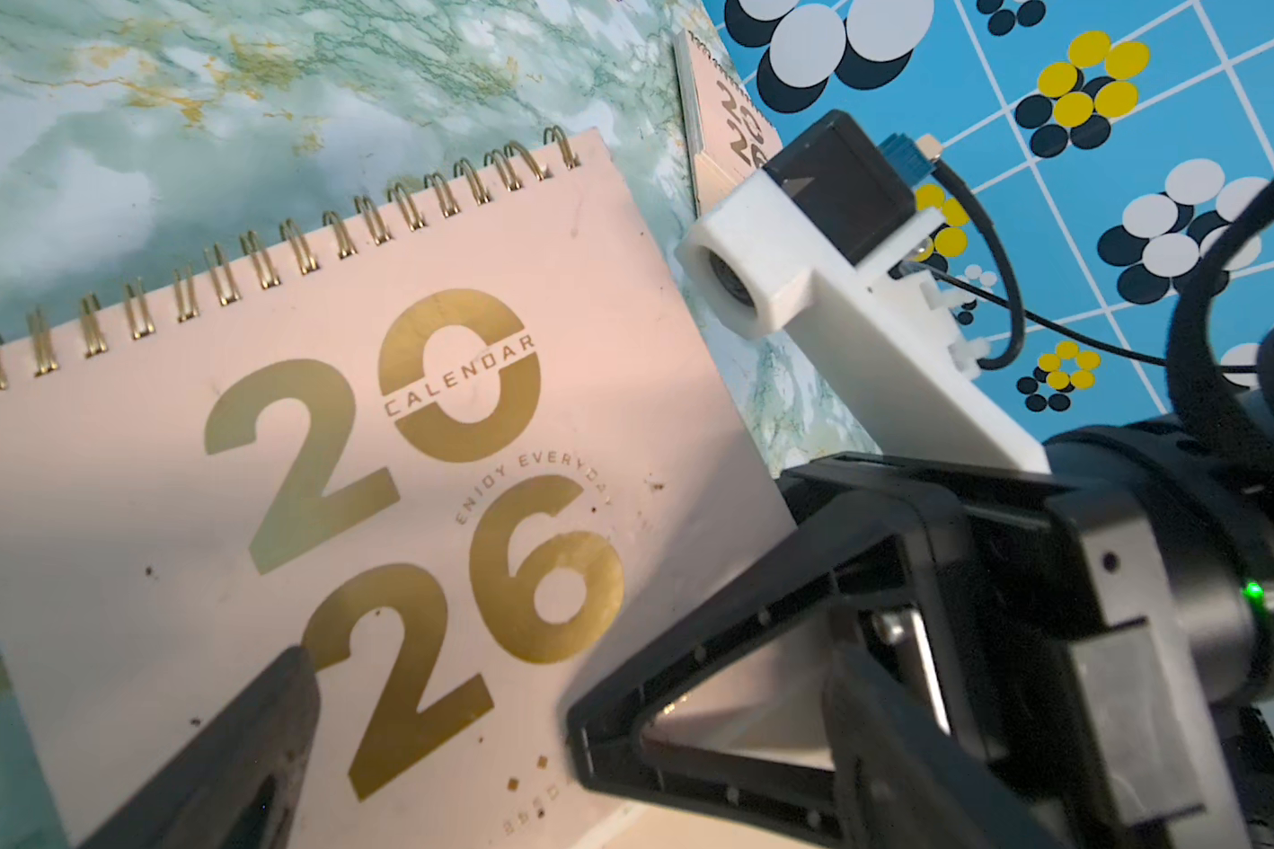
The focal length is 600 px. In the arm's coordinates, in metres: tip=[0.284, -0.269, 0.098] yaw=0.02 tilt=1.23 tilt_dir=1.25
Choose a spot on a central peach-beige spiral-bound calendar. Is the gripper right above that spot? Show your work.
Central peach-beige spiral-bound calendar: pixel (118, 540)
Going straight down, the gripper lands at: (415, 702)
Offset right in the image ≈ -0.056 m
Offset up in the image ≈ 0.023 m
Image right, in the arm's axes = (cos(yaw), sin(yaw)) = (cos(0.02), sin(0.02)) = (1.000, 0.020)
Image up, in the arm's axes = (-sin(yaw), cos(yaw)) = (-0.020, 1.000)
Move = offset right × image right + offset up × image up = -0.056 × (1.000, 0.020) + 0.023 × (-0.020, 1.000) = (-0.056, 0.022) m
New position = tip + move = (0.284, -0.269) + (-0.056, 0.022) = (0.228, -0.247) m
Length of the move = √((-0.056)² + 0.022²) = 0.060 m
Lined up (within 0.02 m)? 0.060 ≥ 0.02, so no
